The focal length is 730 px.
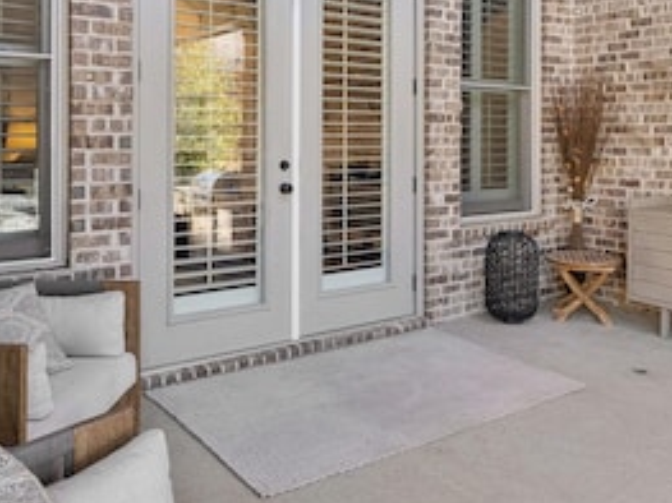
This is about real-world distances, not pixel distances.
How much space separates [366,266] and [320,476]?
6.43ft

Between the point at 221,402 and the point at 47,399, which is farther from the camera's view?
the point at 221,402

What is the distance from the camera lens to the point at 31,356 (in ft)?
8.17

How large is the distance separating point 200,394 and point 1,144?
5.10ft

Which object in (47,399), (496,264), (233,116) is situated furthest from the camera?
(496,264)

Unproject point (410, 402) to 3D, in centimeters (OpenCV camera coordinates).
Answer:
(38, 73, 369)

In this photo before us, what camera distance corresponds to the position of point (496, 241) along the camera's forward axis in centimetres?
505

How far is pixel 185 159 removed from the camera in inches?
158

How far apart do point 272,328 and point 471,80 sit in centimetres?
231

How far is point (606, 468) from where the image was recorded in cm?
296

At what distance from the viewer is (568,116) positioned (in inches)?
212

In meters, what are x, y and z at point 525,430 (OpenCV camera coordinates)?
(0.87, 0.79, 3.34)

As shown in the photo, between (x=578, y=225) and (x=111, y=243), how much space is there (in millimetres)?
3373

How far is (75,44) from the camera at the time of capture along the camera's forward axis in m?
3.53

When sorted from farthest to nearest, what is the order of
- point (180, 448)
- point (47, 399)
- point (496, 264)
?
1. point (496, 264)
2. point (180, 448)
3. point (47, 399)

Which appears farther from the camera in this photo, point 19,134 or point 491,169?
point 491,169

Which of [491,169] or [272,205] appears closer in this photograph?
[272,205]

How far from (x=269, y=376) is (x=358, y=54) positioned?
6.63 ft

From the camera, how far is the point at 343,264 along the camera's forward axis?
4.65 m

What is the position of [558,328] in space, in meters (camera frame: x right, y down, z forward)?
(1.53, 0.51, 4.93)

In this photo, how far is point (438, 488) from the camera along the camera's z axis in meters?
2.85

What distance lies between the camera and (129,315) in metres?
3.31

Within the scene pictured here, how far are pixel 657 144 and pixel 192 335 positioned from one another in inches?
134
